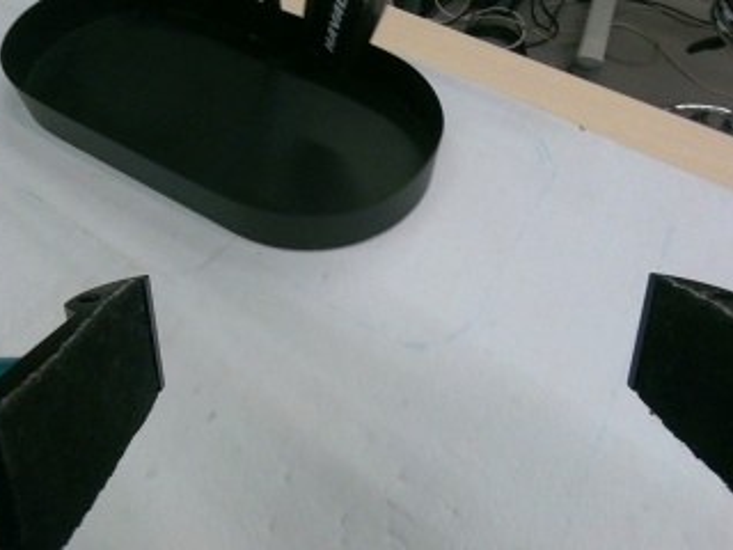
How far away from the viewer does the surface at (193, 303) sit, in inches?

It's about 9.7 inches away.

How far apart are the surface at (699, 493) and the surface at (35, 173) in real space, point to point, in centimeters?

Roughly 37.5 centimeters.

